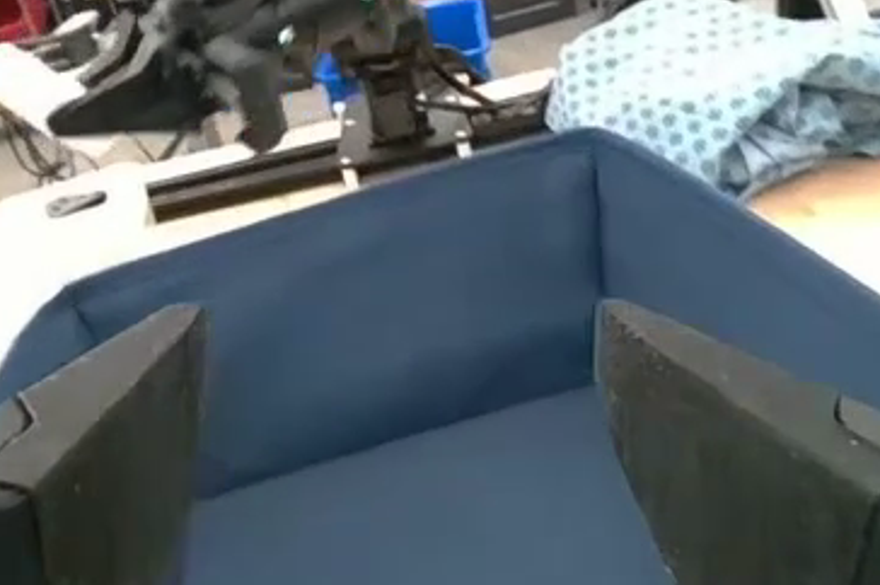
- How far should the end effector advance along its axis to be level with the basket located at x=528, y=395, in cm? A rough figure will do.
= 24
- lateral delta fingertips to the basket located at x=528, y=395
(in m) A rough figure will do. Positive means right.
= 0.09
